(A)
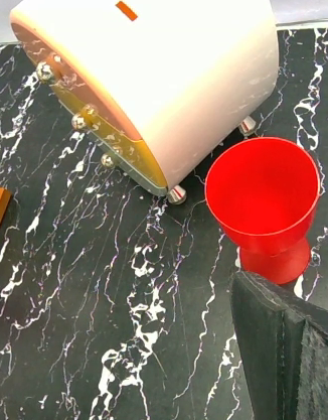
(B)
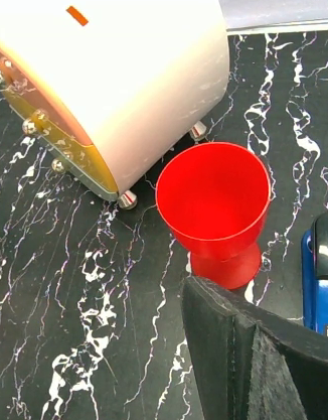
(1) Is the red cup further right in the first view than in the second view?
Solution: yes
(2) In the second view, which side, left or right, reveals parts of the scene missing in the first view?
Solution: right
